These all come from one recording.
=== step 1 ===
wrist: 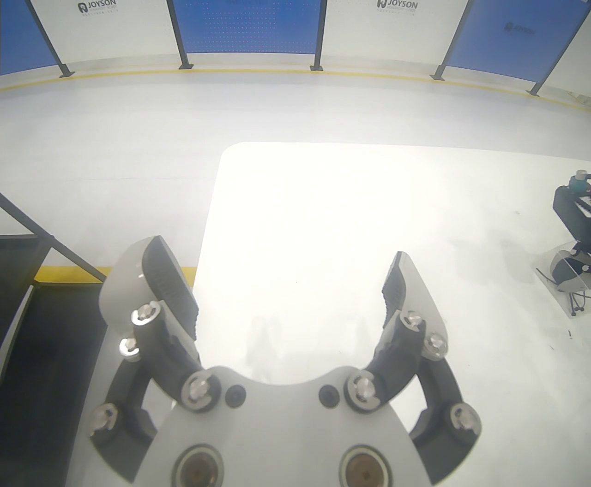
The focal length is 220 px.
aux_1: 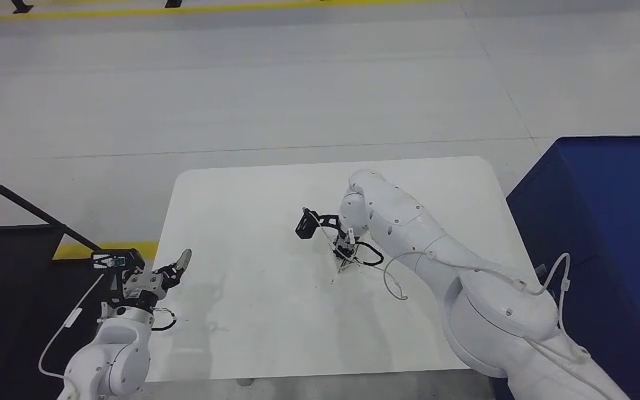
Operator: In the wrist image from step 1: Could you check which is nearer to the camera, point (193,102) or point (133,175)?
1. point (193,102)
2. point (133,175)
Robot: 2
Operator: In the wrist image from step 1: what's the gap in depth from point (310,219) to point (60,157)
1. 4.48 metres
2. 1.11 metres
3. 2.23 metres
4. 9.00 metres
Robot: 2
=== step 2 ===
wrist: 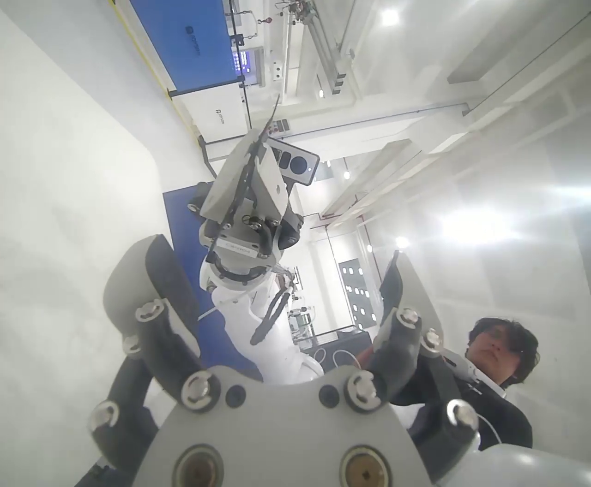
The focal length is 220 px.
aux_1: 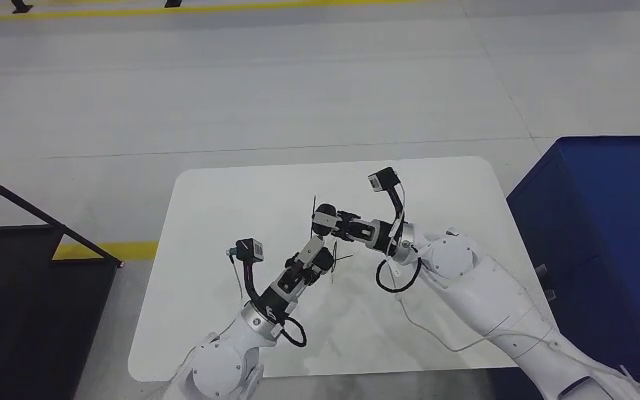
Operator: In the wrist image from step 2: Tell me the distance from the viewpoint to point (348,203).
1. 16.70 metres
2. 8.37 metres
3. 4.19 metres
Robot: 2
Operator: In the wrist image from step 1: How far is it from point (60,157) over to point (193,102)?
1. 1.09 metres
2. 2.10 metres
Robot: 1
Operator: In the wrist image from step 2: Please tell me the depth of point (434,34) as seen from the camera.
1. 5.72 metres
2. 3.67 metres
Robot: 2
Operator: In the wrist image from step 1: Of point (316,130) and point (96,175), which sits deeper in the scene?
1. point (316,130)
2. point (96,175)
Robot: 1
